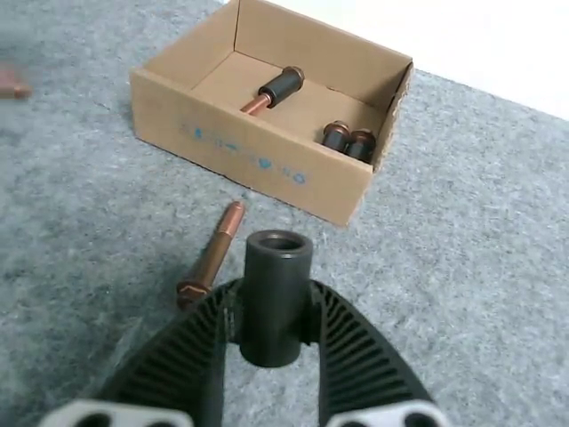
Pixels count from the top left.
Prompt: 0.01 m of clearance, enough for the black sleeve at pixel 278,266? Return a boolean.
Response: false

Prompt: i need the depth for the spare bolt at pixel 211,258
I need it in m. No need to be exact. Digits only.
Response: 0.21

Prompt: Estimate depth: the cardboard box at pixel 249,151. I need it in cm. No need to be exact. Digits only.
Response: 24

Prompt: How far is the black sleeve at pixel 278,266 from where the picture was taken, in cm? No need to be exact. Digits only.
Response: 11

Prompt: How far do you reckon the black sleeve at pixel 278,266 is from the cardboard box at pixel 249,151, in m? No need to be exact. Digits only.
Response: 0.14

